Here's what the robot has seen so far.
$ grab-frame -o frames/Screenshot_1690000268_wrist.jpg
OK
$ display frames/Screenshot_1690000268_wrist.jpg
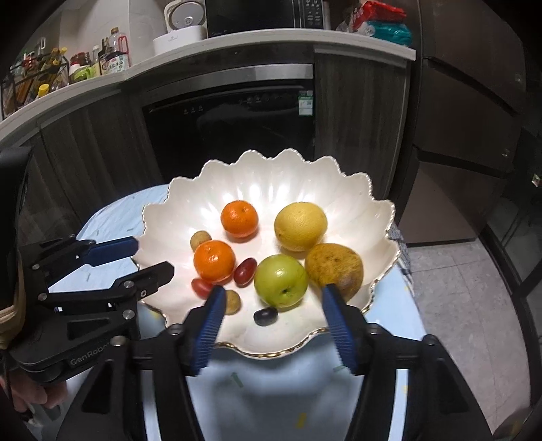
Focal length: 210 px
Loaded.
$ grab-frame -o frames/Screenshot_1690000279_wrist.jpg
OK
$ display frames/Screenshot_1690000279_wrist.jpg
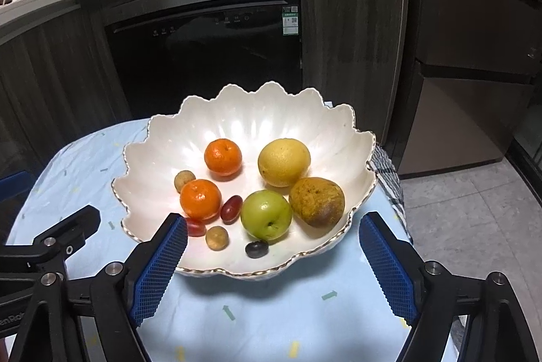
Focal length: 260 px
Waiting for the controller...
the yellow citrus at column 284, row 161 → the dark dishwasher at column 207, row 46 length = 559 millimetres
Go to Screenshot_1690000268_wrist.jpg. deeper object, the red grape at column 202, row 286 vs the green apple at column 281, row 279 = the red grape
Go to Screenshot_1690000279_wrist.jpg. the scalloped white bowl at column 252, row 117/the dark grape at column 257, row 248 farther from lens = the scalloped white bowl
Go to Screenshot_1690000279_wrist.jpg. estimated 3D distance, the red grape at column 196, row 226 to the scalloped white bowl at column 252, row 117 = 187 millimetres
